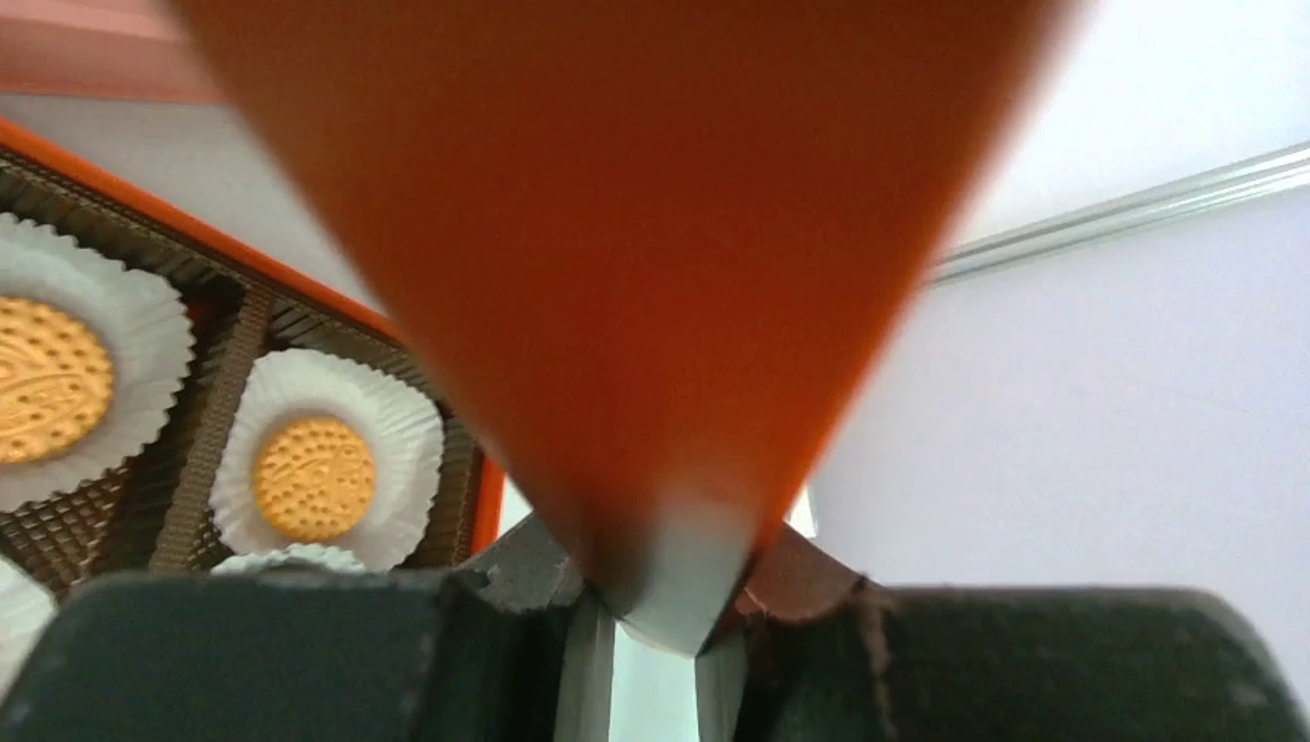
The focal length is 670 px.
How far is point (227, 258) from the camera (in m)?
0.212
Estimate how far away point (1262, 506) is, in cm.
53.1
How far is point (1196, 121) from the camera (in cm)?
60.8
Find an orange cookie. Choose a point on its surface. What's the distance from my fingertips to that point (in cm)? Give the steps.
Where the fingertips would meet: at (653, 447), depth ~ 14.9 cm
Orange cookie: at (56, 367), depth ~ 19.5 cm
Forward = object depth - fingertip depth = 19.5 - 14.9 = 4.6 cm
Right of the fingertips ~ -17.7 cm
Down from the fingertips ~ -1.8 cm
Distance = sqrt(forward**2 + right**2 + down**2) = sqrt(4.6**2 + (-17.7)**2 + (-1.8)**2) = 18.4 cm
